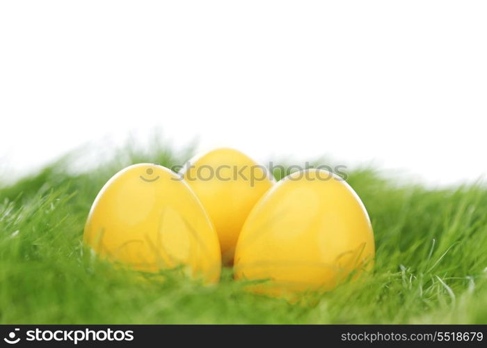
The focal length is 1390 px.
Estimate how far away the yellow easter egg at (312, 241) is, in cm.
42.8
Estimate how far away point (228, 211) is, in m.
0.458
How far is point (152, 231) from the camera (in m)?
0.426
